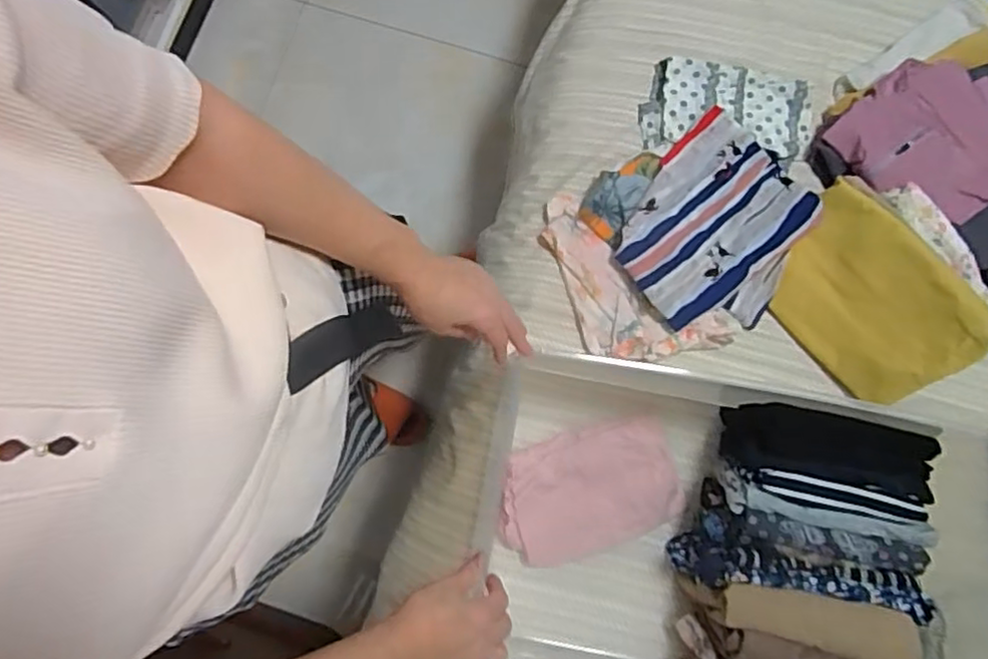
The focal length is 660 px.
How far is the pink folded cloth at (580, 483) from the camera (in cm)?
84.7
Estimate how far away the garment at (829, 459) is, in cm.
79.9
